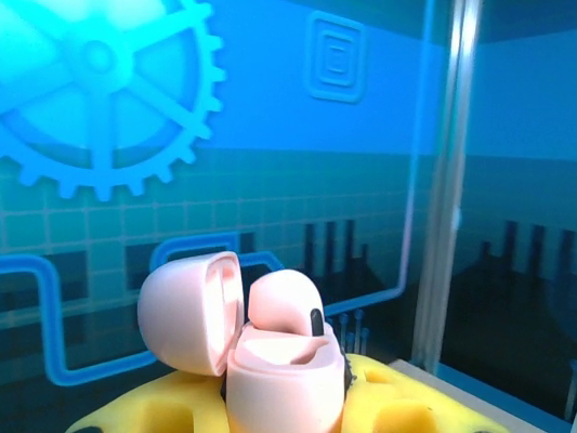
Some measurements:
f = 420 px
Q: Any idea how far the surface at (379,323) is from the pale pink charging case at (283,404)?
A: 29.5 inches
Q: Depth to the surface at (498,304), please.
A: 29.4 inches
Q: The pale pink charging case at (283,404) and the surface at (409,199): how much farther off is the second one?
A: 27.7 inches
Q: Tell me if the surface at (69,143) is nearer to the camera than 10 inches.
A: no
